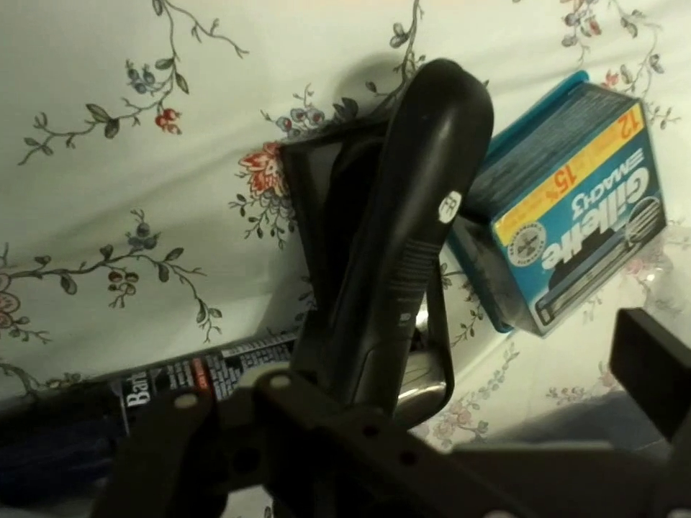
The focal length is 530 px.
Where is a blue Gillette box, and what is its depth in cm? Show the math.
Position in the image: (581, 209)
Opposite edges: (470, 280), (647, 124)
Apparent size = √((647 - 470)² + (280 - 124)²) = 236 px
Actual size ≈ 10.5 cm
Depth = focal length × actual size / apparent size = 530 × 10.5 / 236 = 23.6 cm
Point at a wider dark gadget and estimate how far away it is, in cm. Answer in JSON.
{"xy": [425, 385], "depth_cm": 26.2}
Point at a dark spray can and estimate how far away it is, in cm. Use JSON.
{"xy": [62, 425], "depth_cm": 19.4}
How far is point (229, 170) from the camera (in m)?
0.203
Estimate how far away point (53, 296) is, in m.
0.193
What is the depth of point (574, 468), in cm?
9.1
